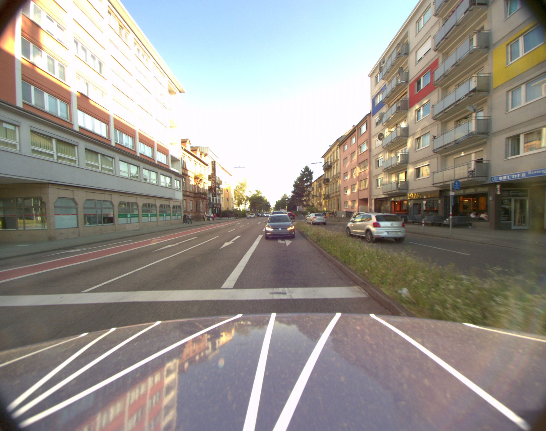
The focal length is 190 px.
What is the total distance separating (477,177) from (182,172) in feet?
116

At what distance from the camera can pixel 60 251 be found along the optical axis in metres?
10.9

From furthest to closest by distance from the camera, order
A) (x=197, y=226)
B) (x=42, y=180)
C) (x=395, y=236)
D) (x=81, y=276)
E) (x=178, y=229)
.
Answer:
(x=197, y=226)
(x=178, y=229)
(x=42, y=180)
(x=395, y=236)
(x=81, y=276)

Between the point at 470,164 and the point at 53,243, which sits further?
the point at 470,164

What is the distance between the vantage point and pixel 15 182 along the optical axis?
39.1 feet

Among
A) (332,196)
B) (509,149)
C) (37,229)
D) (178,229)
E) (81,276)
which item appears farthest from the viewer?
(332,196)

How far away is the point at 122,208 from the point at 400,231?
23841mm

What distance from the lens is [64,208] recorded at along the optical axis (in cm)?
1414

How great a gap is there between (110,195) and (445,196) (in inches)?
1182

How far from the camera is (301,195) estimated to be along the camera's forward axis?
59930mm

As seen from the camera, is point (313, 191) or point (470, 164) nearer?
point (470, 164)

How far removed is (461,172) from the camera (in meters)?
13.4

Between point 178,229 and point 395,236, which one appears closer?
point 395,236

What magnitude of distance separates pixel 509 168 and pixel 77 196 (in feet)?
97.7

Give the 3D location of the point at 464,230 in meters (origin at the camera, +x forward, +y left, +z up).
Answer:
(13.62, -13.53, -0.92)

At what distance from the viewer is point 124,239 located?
50.2 feet

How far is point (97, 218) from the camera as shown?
1678 cm

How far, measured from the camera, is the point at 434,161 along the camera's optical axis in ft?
55.4

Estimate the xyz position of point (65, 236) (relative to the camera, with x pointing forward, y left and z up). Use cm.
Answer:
(1415, 1540, -139)

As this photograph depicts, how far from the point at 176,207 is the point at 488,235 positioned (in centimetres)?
3418

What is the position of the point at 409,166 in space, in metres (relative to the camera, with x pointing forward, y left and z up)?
(20.12, -14.17, 5.37)

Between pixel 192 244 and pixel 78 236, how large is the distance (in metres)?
11.1

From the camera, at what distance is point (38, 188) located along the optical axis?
13.1 meters
